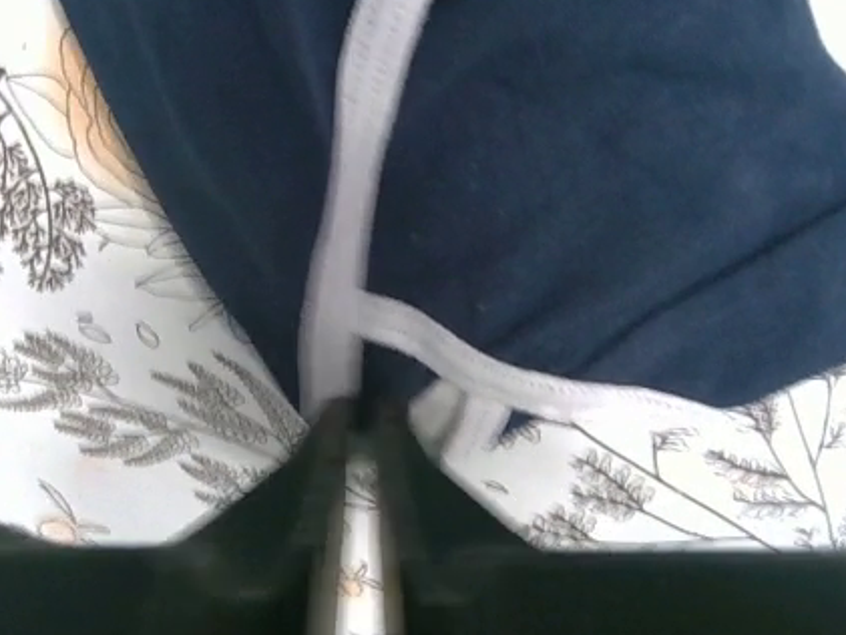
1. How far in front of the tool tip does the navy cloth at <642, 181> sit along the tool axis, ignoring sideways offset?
About 0.015m along the axis.
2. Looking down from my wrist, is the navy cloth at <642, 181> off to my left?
Nope
